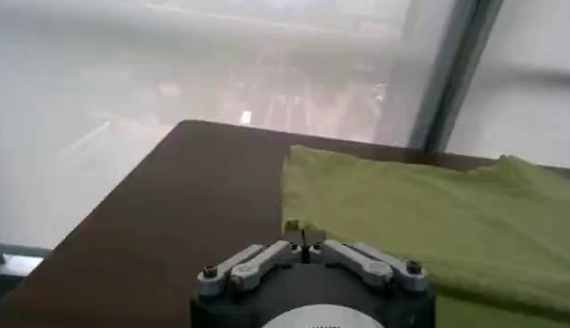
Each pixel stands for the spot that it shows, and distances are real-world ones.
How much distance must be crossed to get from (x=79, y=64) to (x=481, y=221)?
33.46 inches

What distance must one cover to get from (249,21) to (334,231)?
0.504 m

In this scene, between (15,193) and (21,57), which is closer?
(21,57)

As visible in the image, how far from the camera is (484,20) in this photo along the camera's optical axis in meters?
0.631

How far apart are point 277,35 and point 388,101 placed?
296 millimetres

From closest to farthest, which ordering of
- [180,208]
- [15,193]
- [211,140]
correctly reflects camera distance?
[180,208], [211,140], [15,193]

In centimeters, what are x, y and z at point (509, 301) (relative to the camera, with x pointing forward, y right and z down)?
(27.3, 20.4, 12.5)

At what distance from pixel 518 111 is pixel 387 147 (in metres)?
0.413

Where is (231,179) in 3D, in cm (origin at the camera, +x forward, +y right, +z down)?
(42.0, -7.2, 2.2)

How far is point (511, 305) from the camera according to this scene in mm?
272

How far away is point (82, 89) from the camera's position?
29.16 inches

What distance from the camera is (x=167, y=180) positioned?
40.0cm

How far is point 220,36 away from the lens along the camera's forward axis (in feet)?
2.196

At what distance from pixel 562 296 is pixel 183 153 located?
18.63 inches

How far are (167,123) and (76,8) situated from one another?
295 mm

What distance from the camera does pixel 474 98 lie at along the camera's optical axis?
0.724 m

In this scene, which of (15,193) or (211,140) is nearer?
(211,140)

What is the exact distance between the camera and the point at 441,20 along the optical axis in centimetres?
64.2

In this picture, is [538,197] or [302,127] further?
[302,127]

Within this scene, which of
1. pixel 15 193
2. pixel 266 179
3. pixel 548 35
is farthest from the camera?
pixel 15 193

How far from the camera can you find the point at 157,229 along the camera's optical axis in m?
0.319

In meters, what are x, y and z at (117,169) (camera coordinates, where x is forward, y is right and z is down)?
(0.842, -0.455, 0.015)

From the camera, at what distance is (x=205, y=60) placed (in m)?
0.694
